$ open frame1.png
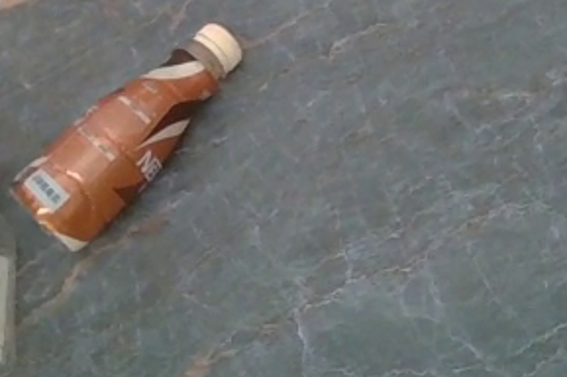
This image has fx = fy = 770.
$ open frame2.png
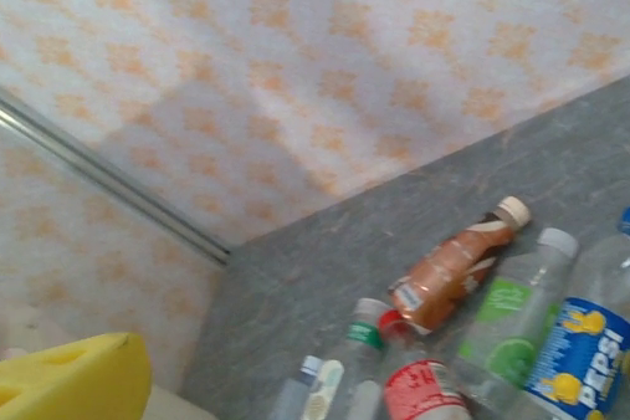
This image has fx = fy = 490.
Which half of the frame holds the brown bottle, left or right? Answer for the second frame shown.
right
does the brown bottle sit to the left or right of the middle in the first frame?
left
